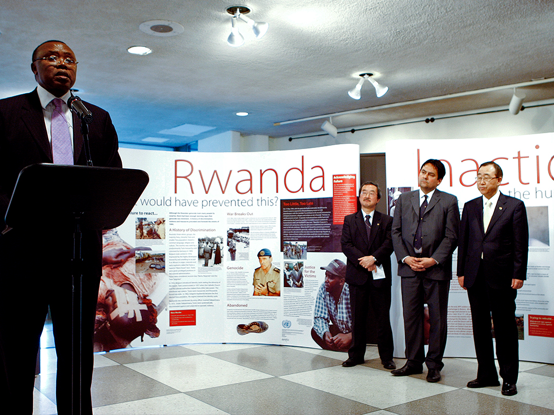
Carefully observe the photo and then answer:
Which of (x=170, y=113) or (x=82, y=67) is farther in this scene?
(x=170, y=113)

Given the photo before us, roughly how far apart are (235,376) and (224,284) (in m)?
1.42

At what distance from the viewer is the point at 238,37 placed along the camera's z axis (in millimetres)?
4406

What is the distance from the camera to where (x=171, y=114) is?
8221mm

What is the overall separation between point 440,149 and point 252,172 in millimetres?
1924

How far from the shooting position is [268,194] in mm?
5382

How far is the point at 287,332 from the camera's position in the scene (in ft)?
17.4

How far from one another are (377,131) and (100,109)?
287 inches

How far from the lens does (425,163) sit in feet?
14.1

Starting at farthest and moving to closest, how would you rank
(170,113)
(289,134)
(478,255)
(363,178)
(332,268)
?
1. (289,134)
2. (170,113)
3. (363,178)
4. (332,268)
5. (478,255)

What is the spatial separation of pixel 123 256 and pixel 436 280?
9.88ft

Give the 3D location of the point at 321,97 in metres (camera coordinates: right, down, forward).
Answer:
(0.63, -1.56, 7.19)

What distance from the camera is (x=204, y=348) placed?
5.19m

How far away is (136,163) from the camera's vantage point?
204 inches

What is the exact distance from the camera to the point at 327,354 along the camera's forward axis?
4936 mm

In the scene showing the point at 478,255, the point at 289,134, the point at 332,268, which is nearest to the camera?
the point at 478,255

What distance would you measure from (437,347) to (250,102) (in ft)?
15.1

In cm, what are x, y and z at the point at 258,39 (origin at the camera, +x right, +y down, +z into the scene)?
(-18, -164, 496)

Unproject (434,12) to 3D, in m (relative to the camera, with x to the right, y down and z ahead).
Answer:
(1.34, -1.67, 4.37)

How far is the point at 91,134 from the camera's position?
6.19ft

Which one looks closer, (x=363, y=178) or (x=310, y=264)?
(x=310, y=264)

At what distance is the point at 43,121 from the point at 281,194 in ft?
11.9

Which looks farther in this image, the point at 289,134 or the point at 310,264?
the point at 289,134
